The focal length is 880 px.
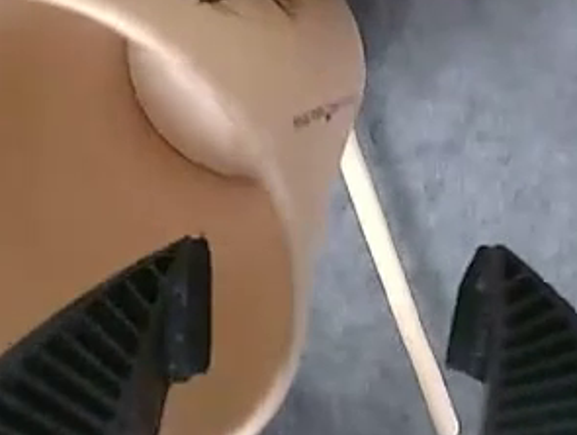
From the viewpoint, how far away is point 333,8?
0.595ft

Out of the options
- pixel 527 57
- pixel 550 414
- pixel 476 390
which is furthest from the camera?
pixel 476 390

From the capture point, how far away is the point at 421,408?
23.8 centimetres

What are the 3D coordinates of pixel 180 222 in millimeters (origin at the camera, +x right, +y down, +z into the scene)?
(-23, 1, 193)

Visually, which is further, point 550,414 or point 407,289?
point 407,289

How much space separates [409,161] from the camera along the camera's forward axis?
8.25 inches

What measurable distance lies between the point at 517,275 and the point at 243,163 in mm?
101

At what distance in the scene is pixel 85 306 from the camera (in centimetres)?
11.2

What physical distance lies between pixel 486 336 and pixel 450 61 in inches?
3.97

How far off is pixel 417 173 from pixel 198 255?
9.5 centimetres

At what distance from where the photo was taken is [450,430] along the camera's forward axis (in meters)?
0.24

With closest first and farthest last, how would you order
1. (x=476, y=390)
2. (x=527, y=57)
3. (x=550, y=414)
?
1. (x=550, y=414)
2. (x=527, y=57)
3. (x=476, y=390)

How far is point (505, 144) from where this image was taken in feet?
0.68

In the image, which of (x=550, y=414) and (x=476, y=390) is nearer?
(x=550, y=414)

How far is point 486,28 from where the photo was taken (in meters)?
0.20

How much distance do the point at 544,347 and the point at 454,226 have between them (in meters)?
0.11

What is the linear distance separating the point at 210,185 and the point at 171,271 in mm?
87

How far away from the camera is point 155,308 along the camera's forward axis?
11.6cm

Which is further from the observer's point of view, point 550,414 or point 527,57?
point 527,57

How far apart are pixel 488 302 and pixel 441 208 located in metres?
0.10

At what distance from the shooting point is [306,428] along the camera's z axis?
0.792ft

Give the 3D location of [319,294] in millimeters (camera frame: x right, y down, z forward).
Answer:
(8, 19, 225)

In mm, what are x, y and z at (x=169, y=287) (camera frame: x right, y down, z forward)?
(-16, 9, 119)
